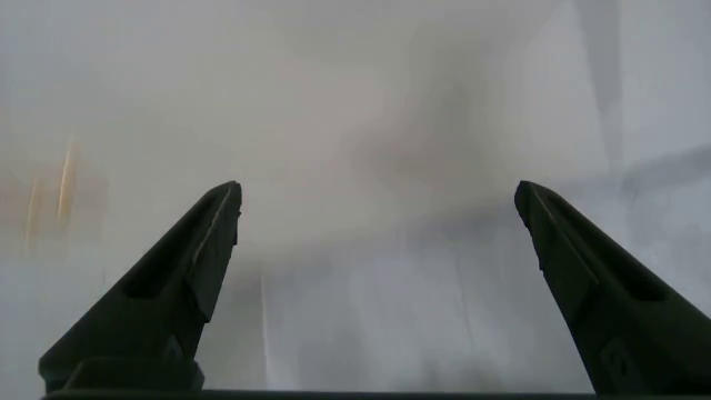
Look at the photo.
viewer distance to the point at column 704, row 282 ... 49.0 cm
